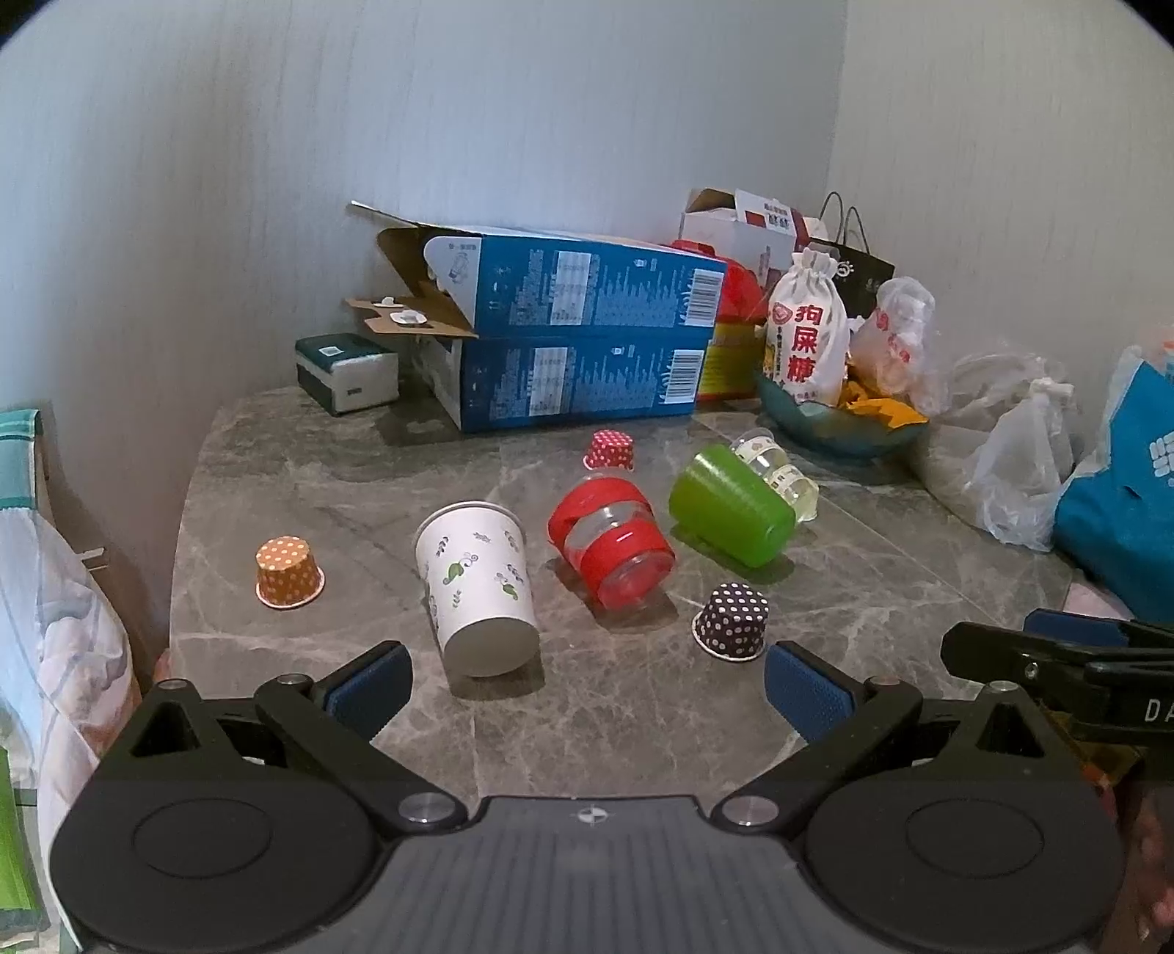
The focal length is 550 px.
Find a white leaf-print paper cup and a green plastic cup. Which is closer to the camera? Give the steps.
White leaf-print paper cup: pixel (470, 548), depth ~ 28.9 cm
Green plastic cup: pixel (719, 498), depth ~ 39.7 cm
Depths: 28.9 < 39.7
Closer: white leaf-print paper cup
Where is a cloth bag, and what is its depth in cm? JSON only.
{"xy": [805, 359], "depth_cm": 57.7}
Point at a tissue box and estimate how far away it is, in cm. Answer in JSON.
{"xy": [348, 372], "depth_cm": 55.0}
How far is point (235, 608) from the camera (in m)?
0.299
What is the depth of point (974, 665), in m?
0.141
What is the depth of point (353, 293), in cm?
63.3
